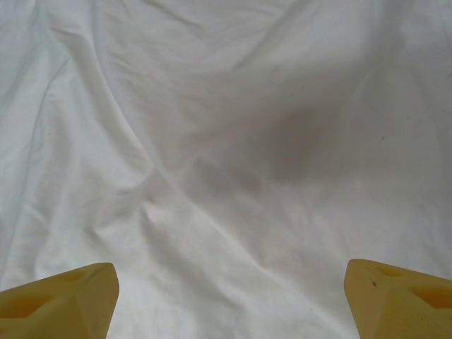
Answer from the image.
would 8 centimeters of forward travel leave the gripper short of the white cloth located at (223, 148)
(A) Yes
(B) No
(A) Yes
